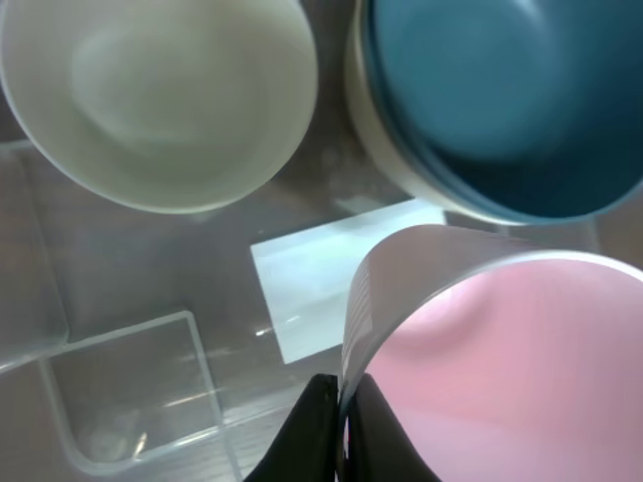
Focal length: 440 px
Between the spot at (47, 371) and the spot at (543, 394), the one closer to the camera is the spot at (543, 394).
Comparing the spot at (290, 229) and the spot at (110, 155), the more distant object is the spot at (290, 229).
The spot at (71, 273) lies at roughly 22.7 cm from the camera.
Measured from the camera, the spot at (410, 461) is 5.7 cm away.
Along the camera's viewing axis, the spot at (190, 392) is 24.1 cm out.
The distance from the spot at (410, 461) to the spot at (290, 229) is 20.3 cm.
